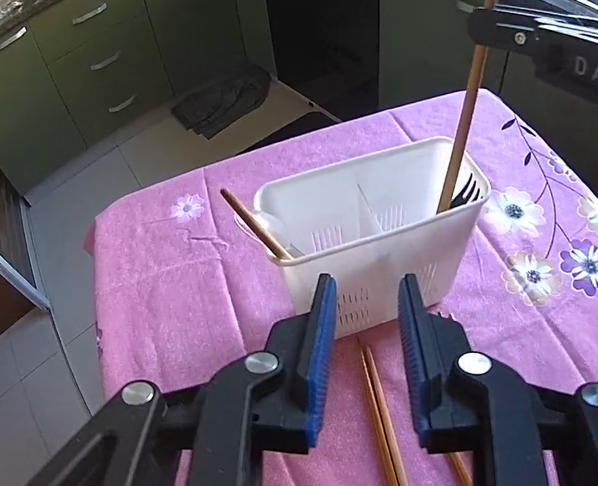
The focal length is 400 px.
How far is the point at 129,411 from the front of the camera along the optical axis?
73mm

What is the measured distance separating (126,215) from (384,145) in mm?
341

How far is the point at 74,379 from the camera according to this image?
111.1 centimetres

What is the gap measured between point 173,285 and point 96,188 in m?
1.405

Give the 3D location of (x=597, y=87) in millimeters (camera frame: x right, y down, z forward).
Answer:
(76, -39, 77)

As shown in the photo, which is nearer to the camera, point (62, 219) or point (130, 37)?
point (130, 37)

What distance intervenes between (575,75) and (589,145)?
31.79 inches

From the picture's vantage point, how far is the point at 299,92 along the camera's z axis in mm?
1621

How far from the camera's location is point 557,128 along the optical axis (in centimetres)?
71.7

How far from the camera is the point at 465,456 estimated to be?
10.91 inches

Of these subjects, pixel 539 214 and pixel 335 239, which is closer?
pixel 335 239

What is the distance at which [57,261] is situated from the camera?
138.9 centimetres

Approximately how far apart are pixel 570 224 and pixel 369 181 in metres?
0.280

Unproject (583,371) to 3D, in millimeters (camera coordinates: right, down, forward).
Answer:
(256, 131, 292)

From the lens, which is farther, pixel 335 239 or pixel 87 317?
pixel 87 317

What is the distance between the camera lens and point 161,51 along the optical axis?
60.10 inches

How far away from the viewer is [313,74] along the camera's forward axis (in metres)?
1.446

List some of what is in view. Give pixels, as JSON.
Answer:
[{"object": "white utensil basket", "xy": [369, 232]}]
